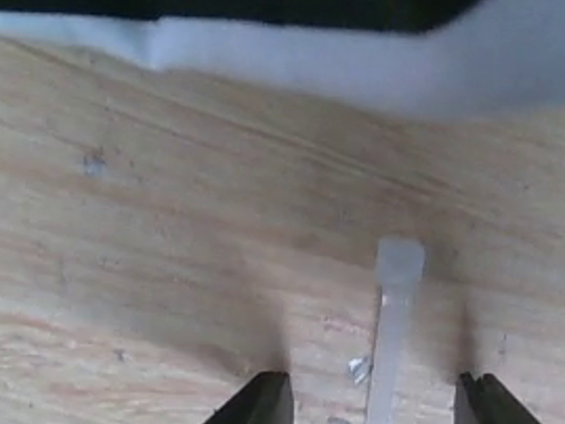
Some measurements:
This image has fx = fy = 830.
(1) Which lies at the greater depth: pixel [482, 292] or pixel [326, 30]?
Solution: pixel [482, 292]
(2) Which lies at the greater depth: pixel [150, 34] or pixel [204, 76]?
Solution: pixel [204, 76]
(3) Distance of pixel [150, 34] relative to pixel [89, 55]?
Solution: 1.1 in
